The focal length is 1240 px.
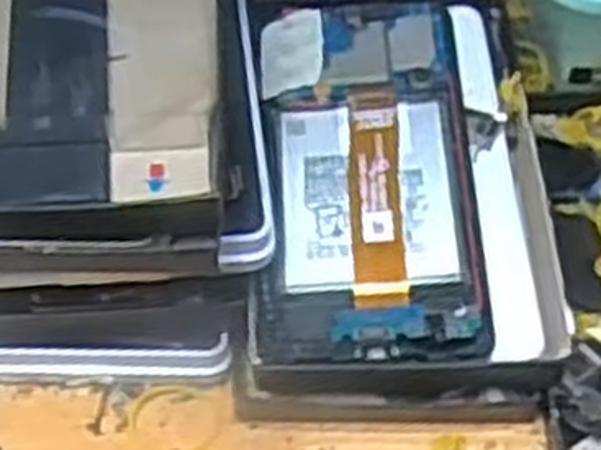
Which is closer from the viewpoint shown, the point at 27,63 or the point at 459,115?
the point at 27,63

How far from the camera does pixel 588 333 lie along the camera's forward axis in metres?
0.428

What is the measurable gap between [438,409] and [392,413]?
0.58 inches

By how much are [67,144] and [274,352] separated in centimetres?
9.1

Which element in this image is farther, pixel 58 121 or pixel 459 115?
pixel 459 115

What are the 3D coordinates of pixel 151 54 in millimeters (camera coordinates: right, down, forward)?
(-48, -55, 403)

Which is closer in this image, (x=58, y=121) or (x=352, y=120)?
(x=58, y=121)

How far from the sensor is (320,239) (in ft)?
1.360

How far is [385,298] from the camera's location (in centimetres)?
40.0

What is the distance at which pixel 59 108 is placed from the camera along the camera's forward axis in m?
0.383

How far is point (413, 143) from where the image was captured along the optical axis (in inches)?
17.13

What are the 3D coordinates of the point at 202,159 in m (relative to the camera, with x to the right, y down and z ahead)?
(-0.030, -0.020, 0.375)

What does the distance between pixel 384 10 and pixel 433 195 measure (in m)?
0.093

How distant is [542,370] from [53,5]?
20.0cm

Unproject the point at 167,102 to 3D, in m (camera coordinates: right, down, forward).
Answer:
(-0.042, -0.038, 0.389)

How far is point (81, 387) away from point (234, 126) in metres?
0.100

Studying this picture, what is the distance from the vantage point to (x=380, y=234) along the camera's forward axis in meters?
0.414

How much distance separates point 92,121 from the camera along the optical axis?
1.250 feet

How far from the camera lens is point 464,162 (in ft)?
1.413

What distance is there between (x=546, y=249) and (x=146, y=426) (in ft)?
0.471

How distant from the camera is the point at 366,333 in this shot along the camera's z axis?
1.270 feet
